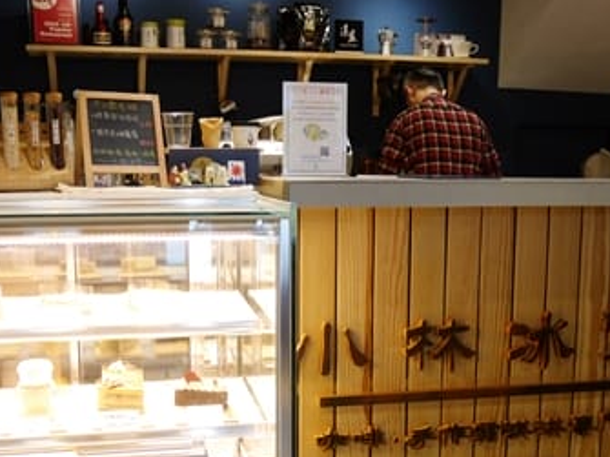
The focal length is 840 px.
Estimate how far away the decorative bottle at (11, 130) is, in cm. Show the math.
Edge pixels: (8, 91), (11, 168)
Real span ≈ 17.4 cm
Span in pixels = √((11 − 8)² + (168 − 91)²) = 77 px
Depth = focal length × real span / span in pixels = 840 × 17.4 / 77 = 189.8 cm
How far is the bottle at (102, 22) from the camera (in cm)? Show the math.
Edge pixels: (100, 0), (102, 46)
Real span ≈ 20.3 cm
Span in pixels = √((102 − 100)² + (46 − 0)²) = 46 px
Depth = focal length × real span / span in pixels = 840 × 20.3 / 46 = 370.7 cm
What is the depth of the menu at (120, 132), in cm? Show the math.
Edge pixels: (120, 92), (120, 185)
Real span ≈ 21.5 cm
Span in pixels = 185 − 92 = 93 px
Depth = focal length × real span / span in pixels = 840 × 21.5 / 93 = 194.2 cm
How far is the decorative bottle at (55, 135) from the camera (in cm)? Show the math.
Edge pixels: (54, 91), (57, 170)
Real span ≈ 18.1 cm
Span in pixels = √((57 − 54)² + (170 − 91)²) = 79 px
Depth = focal length × real span / span in pixels = 840 × 18.1 / 79 = 192.5 cm
